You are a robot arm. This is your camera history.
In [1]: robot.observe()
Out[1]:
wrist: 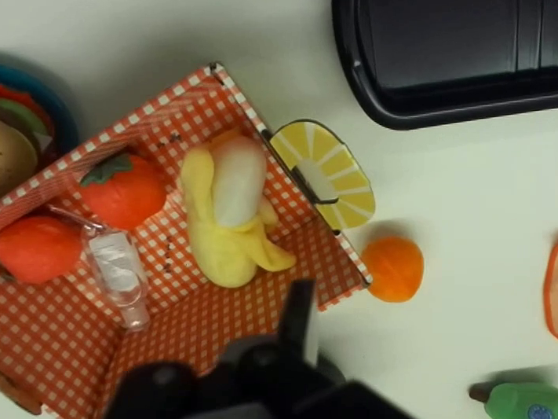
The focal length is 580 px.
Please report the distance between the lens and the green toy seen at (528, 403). 0.520 m.
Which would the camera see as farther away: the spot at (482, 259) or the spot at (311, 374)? The spot at (482, 259).
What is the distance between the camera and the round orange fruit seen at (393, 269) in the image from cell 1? 0.457 m.
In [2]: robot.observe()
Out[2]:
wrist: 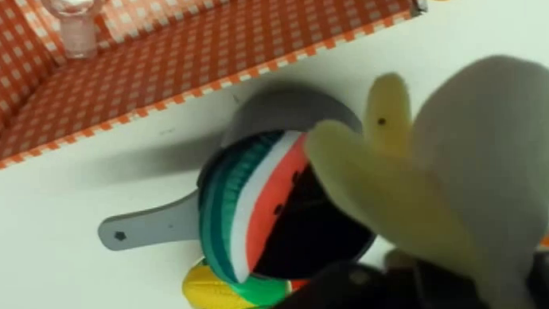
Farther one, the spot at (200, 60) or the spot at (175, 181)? The spot at (175, 181).
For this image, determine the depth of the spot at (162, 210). 0.402 m.
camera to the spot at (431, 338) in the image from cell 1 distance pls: 0.535 m.
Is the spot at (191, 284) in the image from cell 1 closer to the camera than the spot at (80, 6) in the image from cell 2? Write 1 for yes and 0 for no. 0
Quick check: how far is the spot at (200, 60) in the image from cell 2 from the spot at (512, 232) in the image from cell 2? 0.249 m.
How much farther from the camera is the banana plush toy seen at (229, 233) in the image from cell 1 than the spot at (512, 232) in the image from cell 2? 0.288 m.
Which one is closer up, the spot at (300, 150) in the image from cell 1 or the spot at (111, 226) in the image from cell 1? The spot at (300, 150) in the image from cell 1.
